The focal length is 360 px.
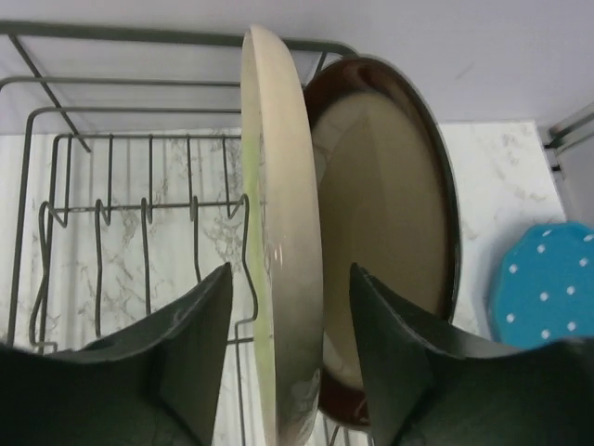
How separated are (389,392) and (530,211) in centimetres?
38.3

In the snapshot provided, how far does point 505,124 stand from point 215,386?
43.7 cm

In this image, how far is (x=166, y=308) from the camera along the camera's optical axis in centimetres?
9.9

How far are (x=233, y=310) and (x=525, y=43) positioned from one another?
322 mm

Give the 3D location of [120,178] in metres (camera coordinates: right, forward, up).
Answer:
(-0.150, 0.309, 0.038)

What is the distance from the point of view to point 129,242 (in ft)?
0.972

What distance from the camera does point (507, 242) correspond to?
0.372 meters

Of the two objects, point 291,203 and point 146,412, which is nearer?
point 146,412

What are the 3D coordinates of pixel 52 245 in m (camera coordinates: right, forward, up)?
(-0.192, 0.284, -0.017)

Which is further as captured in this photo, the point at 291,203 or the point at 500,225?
the point at 500,225

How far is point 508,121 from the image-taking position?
42.0 centimetres

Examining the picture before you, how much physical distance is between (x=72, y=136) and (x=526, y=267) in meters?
0.434

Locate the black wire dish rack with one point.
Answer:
[131,35]

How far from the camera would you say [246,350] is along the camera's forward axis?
29.2 cm

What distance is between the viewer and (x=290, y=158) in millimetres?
112

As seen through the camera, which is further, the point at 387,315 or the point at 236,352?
the point at 236,352

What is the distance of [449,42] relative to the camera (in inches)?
10.88

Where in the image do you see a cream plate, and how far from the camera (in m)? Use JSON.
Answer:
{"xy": [283, 186], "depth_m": 0.109}

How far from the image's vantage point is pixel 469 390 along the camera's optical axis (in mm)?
51
